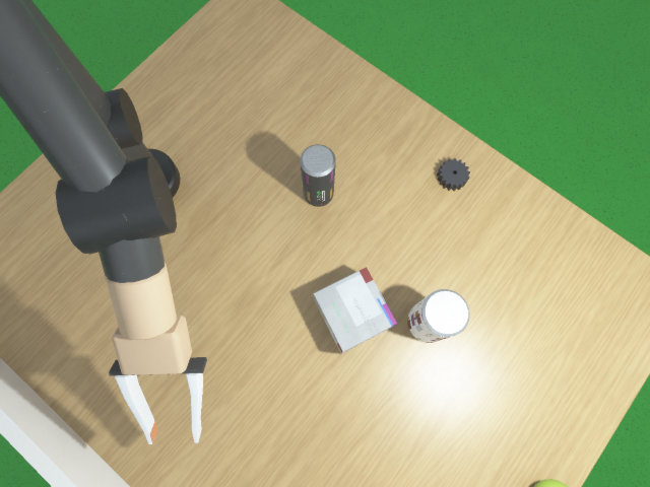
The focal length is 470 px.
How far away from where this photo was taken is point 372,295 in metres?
0.709

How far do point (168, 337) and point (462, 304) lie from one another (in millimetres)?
385

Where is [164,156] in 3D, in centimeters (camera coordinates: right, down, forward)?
(-27.4, -14.8, 80.0)

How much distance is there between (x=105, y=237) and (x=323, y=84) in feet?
1.884

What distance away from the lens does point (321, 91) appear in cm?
87.6

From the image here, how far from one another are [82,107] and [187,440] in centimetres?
51.5

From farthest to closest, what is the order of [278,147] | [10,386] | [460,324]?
[278,147] → [10,386] → [460,324]

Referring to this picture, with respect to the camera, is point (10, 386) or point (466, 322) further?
point (10, 386)

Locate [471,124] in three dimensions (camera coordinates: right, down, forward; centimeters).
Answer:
(54.5, -44.3, 174.3)

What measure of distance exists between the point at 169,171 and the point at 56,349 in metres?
0.335

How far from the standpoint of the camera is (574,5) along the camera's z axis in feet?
6.214

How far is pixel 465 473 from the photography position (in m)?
0.699

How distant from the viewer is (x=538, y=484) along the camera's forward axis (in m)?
0.669

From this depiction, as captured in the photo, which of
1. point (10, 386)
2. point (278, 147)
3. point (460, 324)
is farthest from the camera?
point (278, 147)

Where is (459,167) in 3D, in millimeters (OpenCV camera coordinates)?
(233, -131, 812)

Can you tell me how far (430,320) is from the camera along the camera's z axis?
64.0cm

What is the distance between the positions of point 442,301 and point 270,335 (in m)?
0.279

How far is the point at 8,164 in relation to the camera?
1688 mm

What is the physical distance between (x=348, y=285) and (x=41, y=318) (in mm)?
500

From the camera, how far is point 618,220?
1643 millimetres

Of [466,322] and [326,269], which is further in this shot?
[326,269]

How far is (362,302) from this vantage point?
2.317 feet
